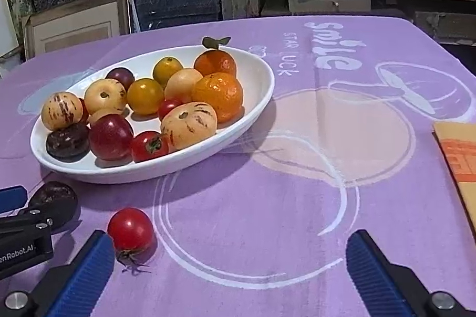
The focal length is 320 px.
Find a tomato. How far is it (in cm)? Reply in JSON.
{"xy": [130, 229], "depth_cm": 18.8}
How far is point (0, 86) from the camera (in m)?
0.60
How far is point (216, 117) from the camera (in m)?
0.26
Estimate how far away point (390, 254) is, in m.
0.17
